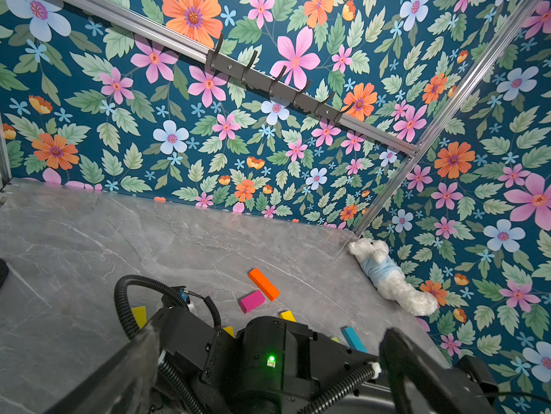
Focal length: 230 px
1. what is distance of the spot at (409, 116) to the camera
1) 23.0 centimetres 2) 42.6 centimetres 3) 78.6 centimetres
3
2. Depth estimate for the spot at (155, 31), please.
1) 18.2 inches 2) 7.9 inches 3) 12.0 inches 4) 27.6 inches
1
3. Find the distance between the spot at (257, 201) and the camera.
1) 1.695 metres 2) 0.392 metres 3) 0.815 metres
3
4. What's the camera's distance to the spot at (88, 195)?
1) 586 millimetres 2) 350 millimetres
1
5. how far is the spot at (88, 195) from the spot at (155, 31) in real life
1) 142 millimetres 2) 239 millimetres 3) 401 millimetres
3
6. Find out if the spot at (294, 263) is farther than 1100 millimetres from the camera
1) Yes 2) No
2
